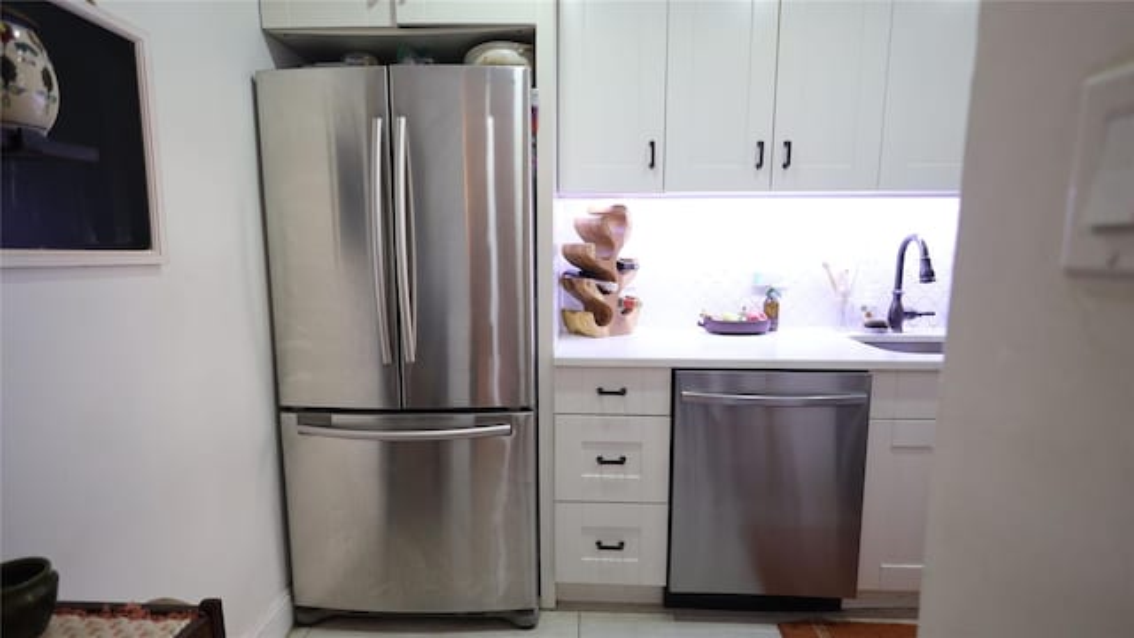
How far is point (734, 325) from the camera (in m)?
2.117
